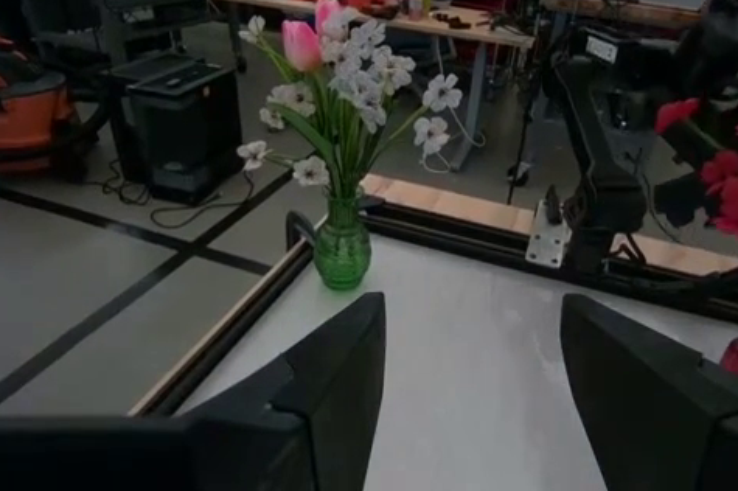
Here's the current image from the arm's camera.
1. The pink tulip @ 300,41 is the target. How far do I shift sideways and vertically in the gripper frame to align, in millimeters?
You'd move 131 mm left and 64 mm up.
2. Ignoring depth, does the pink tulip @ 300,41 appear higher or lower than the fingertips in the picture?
The pink tulip @ 300,41 is higher in the picture.
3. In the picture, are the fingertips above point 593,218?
No.
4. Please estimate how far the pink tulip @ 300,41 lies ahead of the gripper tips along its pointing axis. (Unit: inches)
Something like 15.1 in.
